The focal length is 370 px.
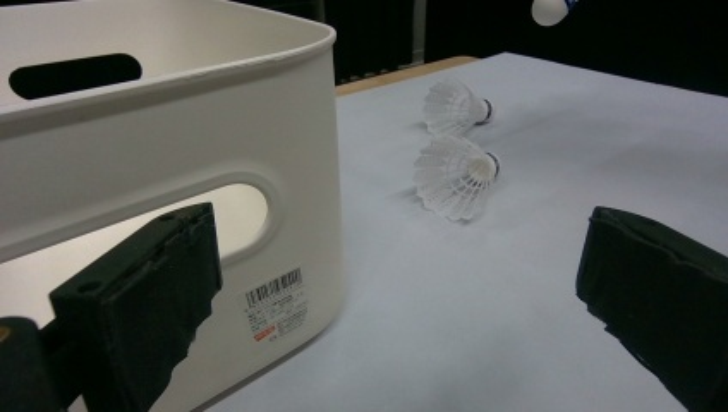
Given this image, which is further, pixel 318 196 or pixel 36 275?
pixel 36 275

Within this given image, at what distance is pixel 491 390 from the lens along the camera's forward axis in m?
0.17

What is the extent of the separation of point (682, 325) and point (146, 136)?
126 mm

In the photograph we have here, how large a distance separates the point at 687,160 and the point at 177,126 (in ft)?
1.41

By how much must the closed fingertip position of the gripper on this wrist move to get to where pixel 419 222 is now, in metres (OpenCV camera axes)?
(0.032, 0.004, 0.169)

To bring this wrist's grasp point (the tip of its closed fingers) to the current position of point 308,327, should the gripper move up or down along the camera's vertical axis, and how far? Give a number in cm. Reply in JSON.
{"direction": "down", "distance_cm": 5.2}

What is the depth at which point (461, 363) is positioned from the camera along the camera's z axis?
0.612 ft

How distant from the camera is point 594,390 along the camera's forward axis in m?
0.17

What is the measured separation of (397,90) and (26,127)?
0.49 m

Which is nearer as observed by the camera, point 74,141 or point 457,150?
point 74,141

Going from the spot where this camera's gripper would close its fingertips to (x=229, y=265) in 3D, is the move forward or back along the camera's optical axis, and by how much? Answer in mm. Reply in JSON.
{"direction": "forward", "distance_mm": 20}

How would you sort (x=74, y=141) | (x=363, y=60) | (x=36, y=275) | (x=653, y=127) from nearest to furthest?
(x=74, y=141) → (x=36, y=275) → (x=653, y=127) → (x=363, y=60)

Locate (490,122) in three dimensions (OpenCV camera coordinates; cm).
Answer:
(14.6, -9.7, 43.1)

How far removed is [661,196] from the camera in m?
0.30

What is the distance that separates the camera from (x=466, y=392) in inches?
6.87

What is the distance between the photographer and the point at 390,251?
25.6cm

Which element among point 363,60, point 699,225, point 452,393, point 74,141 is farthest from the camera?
point 363,60

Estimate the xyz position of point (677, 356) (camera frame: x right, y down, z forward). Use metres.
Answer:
(0.056, 0.027, 0.066)

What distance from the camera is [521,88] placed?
1.722 feet

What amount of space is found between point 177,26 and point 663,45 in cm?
88.8

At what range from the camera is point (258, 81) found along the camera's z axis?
0.368ft

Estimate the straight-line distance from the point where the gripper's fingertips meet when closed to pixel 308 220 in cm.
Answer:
4.9

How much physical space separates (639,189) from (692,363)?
11.96 inches

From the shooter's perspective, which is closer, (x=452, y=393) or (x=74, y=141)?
(x=74, y=141)

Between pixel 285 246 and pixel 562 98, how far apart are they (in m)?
0.47

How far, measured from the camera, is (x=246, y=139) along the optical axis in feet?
0.38

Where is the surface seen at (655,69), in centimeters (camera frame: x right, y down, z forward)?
(60.4, -28.6, 76.8)
